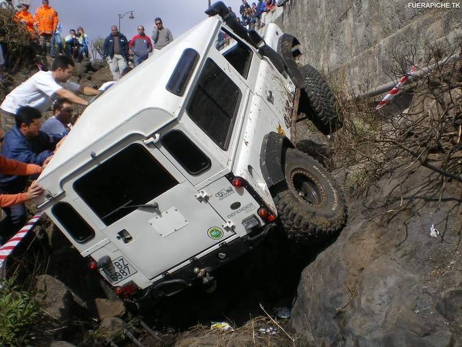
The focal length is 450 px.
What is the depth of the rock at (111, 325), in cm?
508.2
